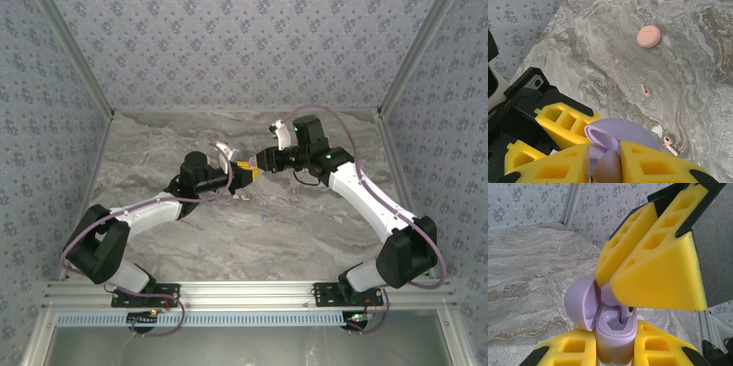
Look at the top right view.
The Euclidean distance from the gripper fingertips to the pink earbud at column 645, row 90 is 11 inches.
